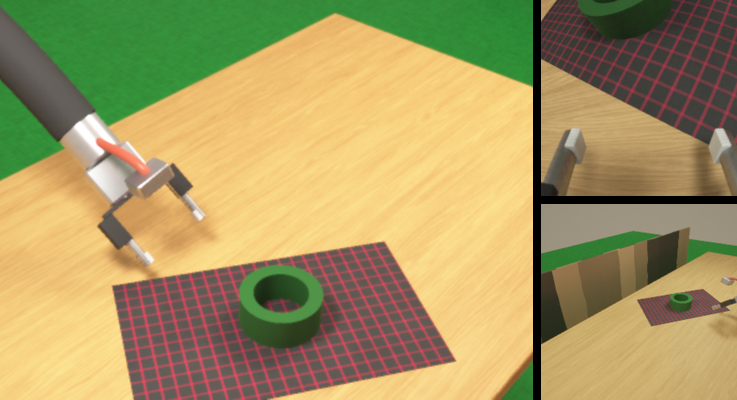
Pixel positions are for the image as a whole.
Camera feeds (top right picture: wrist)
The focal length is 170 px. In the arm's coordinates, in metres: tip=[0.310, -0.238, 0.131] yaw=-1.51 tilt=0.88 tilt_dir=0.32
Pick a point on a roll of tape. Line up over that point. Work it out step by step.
Roll of tape: at (626, 10)
Where the gripper would land if lowered vertically: (662, 141)
Gap right in the picture ≈ -0.024 m
Gap up in the picture ≈ 0.124 m
Picture right, in the arm's axes = (cos(yaw), sin(yaw)) = (cos(-1.51), sin(-1.51)) = (0.061, -0.998)
Picture up, in the arm's axes = (-sin(yaw), cos(yaw)) = (0.998, 0.061)
Move = gap right · picture right + gap up · picture up = -0.024 · (0.061, -0.998) + 0.124 · (0.998, 0.061) = (0.122, 0.032) m
Target = tip + move = (0.310, -0.238) + (0.122, 0.032) = (0.432, -0.206) m
Length of the move = √(0.122² + 0.032²) = 0.126 m
Already lined up (within 0.02 m)? 0.126 ≥ 0.02, so no
